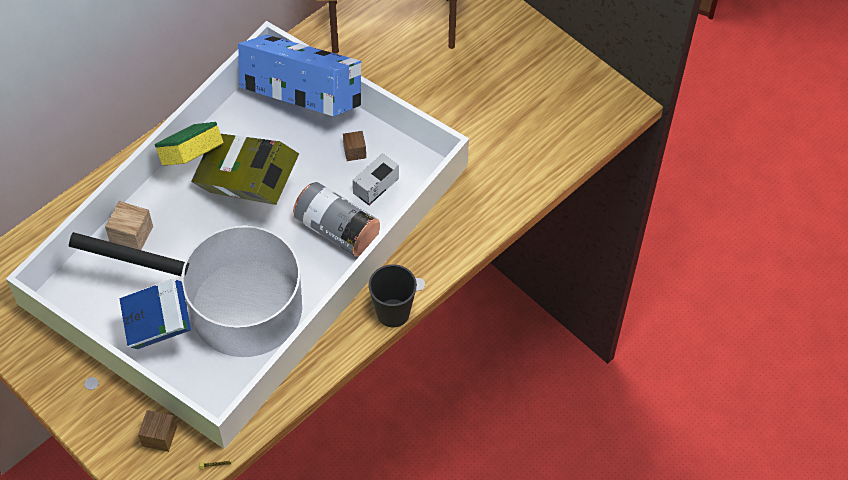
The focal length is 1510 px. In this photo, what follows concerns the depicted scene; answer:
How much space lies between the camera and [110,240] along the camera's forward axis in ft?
7.53

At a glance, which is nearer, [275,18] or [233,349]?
[233,349]

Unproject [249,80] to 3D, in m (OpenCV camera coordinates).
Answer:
(-0.279, -0.255, 2.412)

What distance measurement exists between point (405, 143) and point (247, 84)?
0.887 feet

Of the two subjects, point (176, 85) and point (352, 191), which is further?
point (176, 85)

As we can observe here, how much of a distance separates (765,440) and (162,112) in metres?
1.40

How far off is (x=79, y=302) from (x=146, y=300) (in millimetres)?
163

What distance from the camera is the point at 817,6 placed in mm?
3741

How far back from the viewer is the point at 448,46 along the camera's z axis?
2.52 metres

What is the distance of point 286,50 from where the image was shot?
93.50 inches

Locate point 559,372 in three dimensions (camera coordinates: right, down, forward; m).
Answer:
(0.287, 0.280, 3.197)

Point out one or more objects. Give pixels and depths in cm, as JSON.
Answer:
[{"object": "cup", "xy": [392, 294], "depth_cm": 224.8}, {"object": "box", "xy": [375, 179], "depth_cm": 232.6}]

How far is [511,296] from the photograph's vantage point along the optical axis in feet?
10.81

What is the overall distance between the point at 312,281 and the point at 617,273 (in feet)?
2.78

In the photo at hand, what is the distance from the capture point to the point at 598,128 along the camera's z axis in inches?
95.76

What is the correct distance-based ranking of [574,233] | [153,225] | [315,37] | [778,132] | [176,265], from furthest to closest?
1. [778,132]
2. [574,233]
3. [315,37]
4. [153,225]
5. [176,265]

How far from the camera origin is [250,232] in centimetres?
222.1

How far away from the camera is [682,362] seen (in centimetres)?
321.1
